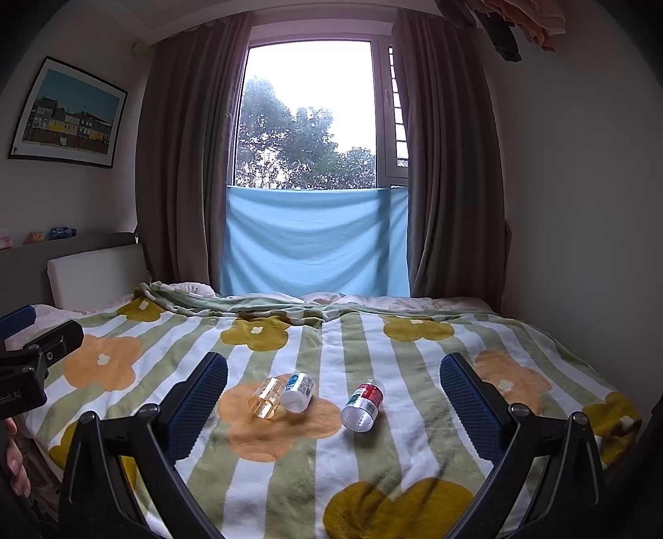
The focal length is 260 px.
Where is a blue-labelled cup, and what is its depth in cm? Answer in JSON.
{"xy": [298, 392], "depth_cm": 48.1}
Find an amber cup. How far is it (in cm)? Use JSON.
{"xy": [267, 398], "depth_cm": 48.1}
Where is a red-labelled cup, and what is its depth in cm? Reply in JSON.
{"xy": [364, 405], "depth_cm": 42.6}
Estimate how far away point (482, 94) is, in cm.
97.0
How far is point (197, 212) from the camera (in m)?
1.122
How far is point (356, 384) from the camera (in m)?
0.589
